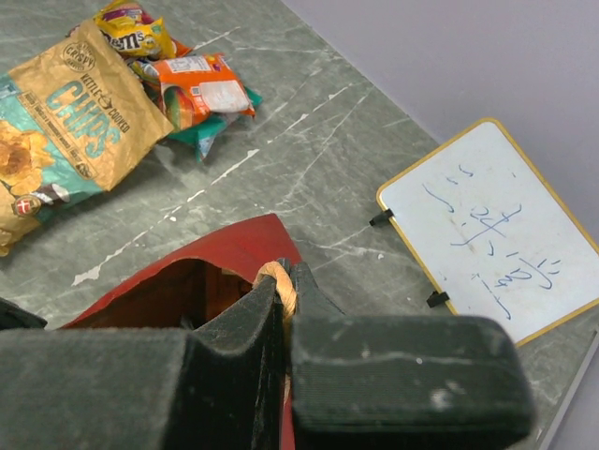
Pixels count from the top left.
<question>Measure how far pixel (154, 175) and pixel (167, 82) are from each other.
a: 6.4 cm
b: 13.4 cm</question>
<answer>b</answer>
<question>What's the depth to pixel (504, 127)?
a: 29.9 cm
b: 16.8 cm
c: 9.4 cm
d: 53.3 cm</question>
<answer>d</answer>
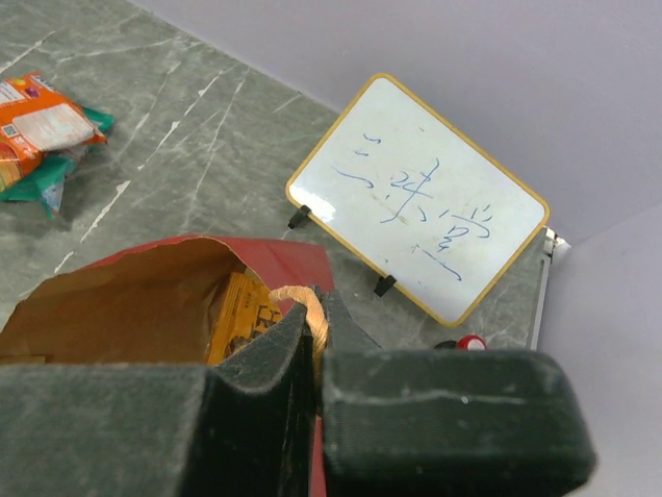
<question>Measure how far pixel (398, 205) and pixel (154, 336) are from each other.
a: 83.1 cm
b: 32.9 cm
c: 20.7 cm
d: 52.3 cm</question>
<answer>b</answer>
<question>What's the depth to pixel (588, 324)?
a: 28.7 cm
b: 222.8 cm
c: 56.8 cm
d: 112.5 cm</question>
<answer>c</answer>
